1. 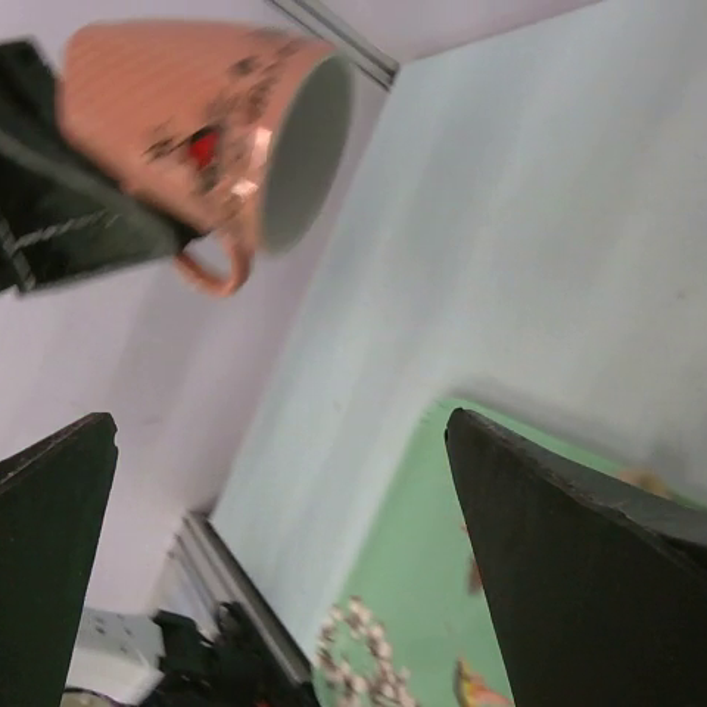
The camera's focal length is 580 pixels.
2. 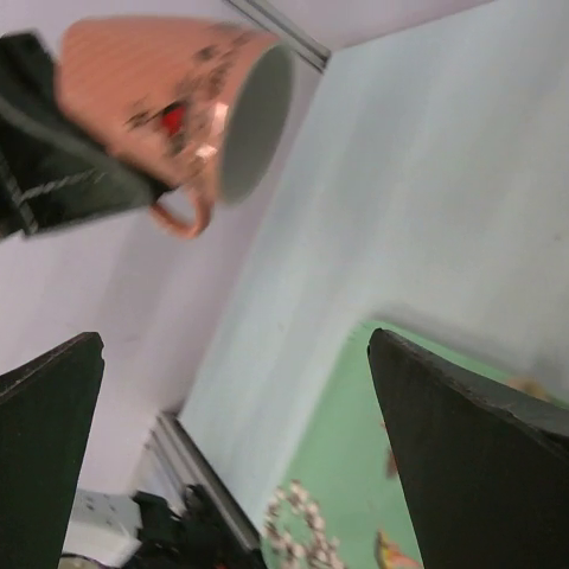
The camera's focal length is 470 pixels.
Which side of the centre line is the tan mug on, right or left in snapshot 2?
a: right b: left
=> b
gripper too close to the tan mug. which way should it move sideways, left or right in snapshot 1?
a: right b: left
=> a
